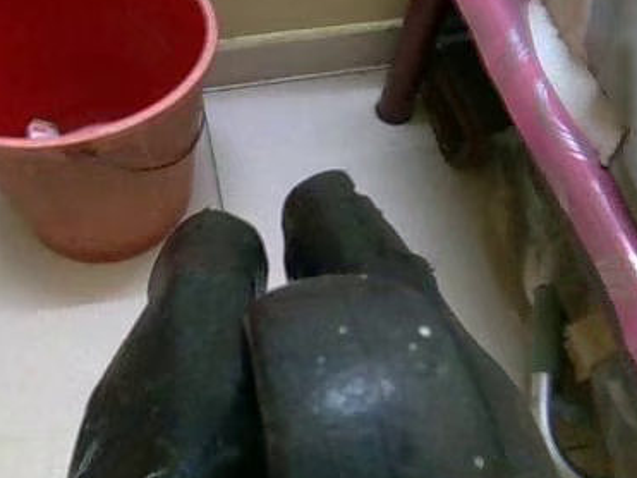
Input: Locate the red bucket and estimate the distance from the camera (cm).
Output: (64,88), 81 centimetres
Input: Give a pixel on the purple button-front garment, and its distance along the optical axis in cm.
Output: I don't see the purple button-front garment anywhere in the frame.
